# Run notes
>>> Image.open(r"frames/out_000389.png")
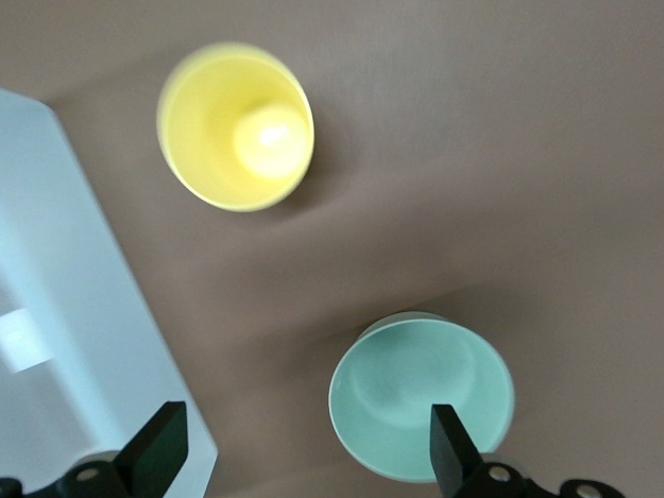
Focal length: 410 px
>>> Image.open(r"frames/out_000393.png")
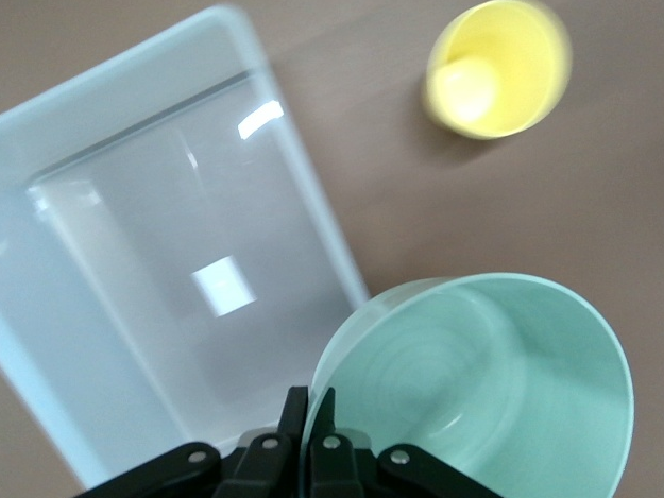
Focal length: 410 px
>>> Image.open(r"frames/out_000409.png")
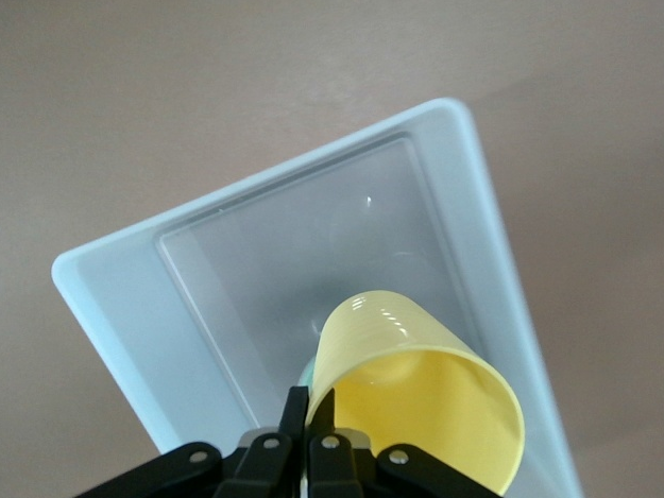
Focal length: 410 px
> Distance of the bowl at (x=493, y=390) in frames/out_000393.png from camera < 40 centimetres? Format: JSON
{"estimate": true}
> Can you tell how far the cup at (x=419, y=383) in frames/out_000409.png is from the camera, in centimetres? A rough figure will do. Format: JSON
{"estimate_cm": 22}
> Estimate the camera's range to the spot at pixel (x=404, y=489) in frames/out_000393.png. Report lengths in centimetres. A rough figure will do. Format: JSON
{"estimate_cm": 10}
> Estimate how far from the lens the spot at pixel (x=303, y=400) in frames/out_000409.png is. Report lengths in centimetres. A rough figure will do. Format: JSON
{"estimate_cm": 15}
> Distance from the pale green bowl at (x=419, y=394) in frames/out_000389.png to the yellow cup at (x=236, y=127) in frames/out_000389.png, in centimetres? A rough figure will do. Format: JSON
{"estimate_cm": 24}
